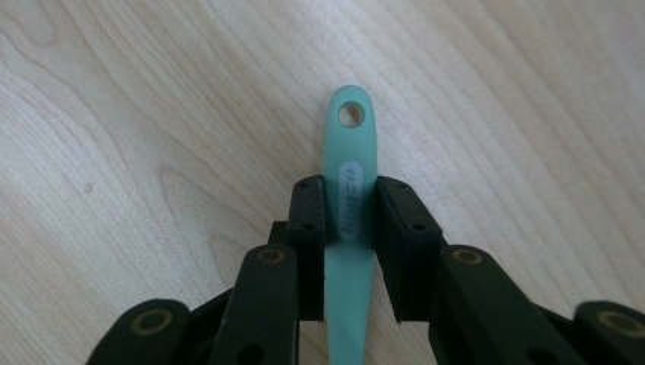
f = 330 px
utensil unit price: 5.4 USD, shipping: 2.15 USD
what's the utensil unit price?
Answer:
5.4 USD
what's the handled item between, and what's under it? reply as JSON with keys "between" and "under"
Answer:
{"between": "black gripper fingers", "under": "wood-grain surface"}
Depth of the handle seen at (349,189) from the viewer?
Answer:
92 millimeters
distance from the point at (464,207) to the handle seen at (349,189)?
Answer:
51 millimeters
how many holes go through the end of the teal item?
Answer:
one hole
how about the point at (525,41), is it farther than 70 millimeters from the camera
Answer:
yes
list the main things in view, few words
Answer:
teal handle, black gripper, wood-grain surface
